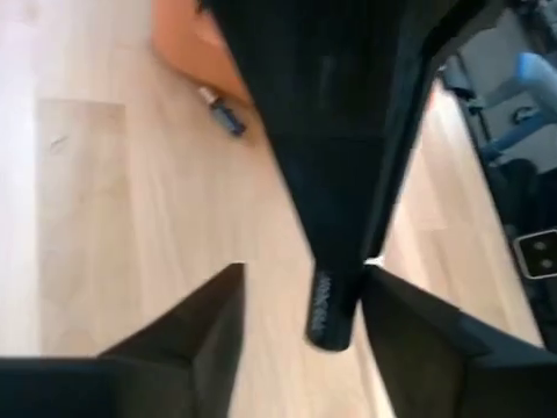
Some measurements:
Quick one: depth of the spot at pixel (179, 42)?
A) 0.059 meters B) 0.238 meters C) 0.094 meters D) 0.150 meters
B) 0.238 meters
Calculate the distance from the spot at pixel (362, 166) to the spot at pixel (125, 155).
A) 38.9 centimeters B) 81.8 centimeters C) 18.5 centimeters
C) 18.5 centimeters
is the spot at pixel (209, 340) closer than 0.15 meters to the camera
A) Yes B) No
A) Yes
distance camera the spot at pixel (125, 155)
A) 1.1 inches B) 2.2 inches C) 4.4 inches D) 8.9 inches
D) 8.9 inches
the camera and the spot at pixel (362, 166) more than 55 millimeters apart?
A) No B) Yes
B) Yes
